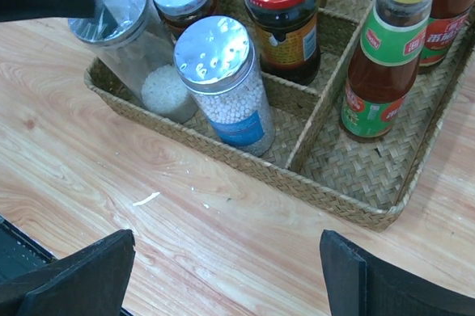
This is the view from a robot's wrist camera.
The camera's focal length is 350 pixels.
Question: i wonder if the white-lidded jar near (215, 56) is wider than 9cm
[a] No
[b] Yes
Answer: [a] No

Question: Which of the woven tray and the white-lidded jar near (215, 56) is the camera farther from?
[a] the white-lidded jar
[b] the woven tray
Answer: [b] the woven tray

